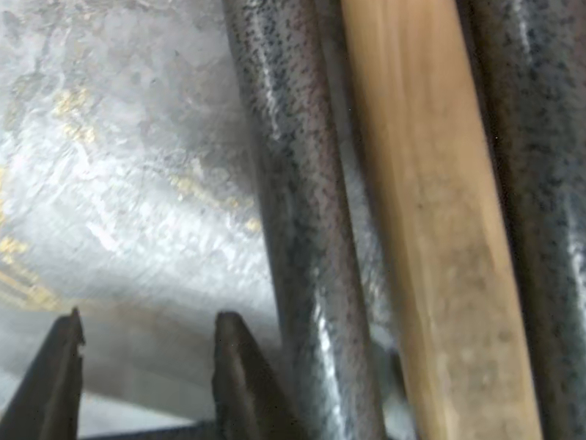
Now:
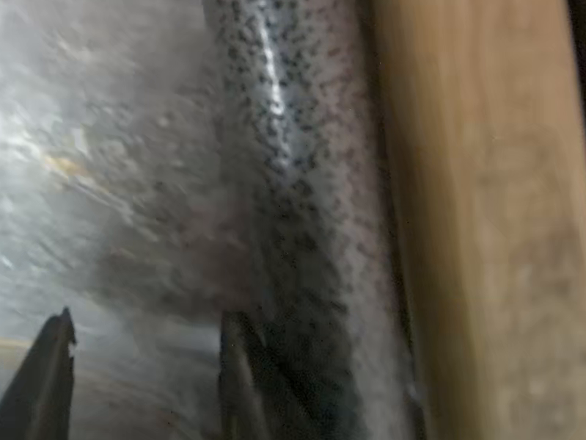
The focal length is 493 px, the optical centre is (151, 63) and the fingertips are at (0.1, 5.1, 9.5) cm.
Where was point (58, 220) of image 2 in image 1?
[178, 222]
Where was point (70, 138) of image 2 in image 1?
[189, 164]
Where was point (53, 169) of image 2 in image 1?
[177, 185]
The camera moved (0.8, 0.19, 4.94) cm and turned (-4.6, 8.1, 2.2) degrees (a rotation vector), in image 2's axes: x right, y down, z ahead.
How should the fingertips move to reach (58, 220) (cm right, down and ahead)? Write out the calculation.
Same point in image 1: (178, 222)
Lens distortion: small
With the camera's turn undone = (178, 222) rotated by (4.6, -8.1, -2.2) degrees = (114, 180)
Shift in x = 114 - 58 = 56 px
Pixels from centre = 114 - 151 = -37 px
Depth = (focal length · move right - pixels from centre · move ahead) / shift = (493 · 0.8 - (-37) · 4.94) / 56 = (394.4 - (-182.78)) / 56 = 577.18 / 56 = 10.3 cm
Right of the camera ≈ -2.0 cm
Down from the camera ≈ 3.1 cm
From the fingertips = (right, down, depth) - fingertips = (-2.0, 3.1, 10.3) - (0.1, 5.1, 9.5) = (-2.1, -2.0, 0.8) cm
Would the fingertips close on that exact spot? no
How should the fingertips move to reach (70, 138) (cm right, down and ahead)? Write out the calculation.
Same point in image 1: (189, 164)
Lens distortion: small
With the camera's turn undone = (189, 164) rotated by (4.6, -8.1, -2.2) degrees = (122, 123)
Shift in x = 122 - 70 = 52 px
Pixels from centre = 122 - 151 = -29 px
Depth = (focal length · move right - pixels from centre · move ahead) / shift = (493 · 0.8 - (-29) · 4.94) / 52 = (394.4 - (-143.26)) / 52 = 537.66 / 52 = 10.3 cm
Right of the camera = (x - centre x) · depth / focal length = (70 - 151) · 10.3 / 493 = -1.7 cm
Down from the camera = (y - centre y) · depth / focal length = (138 - 63) · 10.3 / 493 = 1.6 cm
From the fingertips = (right, down, depth) - fingertips = (-1.7, 1.6, 10.3) - (0.1, 5.1, 9.5) = (-1.8, -3.5, 0.8) cm
Would the fingertips close on that exact spot? no
